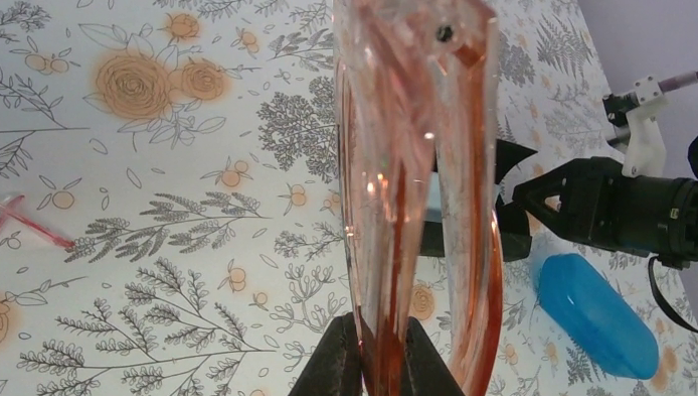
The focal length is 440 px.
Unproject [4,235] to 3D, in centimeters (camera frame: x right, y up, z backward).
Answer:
(-16.3, -1.7, -21.2)

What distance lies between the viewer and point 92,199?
23.5 centimetres

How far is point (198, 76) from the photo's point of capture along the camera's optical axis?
285 mm

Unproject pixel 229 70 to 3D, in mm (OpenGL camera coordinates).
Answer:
(-81, 87, -298)

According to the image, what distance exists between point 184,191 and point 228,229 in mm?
34

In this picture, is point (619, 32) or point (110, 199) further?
point (619, 32)

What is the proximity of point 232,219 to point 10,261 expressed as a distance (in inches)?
4.27

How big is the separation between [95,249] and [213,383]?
0.095 m

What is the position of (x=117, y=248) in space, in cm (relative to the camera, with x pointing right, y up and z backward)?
(-12.2, -2.6, -23.5)

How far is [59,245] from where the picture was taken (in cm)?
22.2

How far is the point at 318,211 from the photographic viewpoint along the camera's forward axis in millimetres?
306

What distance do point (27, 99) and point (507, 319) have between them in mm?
374

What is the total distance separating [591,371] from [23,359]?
454 millimetres

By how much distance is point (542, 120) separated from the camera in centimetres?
49.6

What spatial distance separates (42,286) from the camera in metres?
0.215

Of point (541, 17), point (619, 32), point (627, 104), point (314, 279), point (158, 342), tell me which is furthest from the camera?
point (619, 32)

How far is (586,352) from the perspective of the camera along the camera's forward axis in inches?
16.39

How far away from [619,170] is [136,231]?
13.04 inches

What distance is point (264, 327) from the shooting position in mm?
266

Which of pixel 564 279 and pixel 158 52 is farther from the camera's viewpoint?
pixel 564 279

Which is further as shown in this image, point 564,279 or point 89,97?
point 564,279

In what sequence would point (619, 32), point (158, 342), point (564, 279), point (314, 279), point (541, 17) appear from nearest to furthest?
point (158, 342) → point (314, 279) → point (564, 279) → point (541, 17) → point (619, 32)

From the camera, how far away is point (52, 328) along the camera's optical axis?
21.3 cm
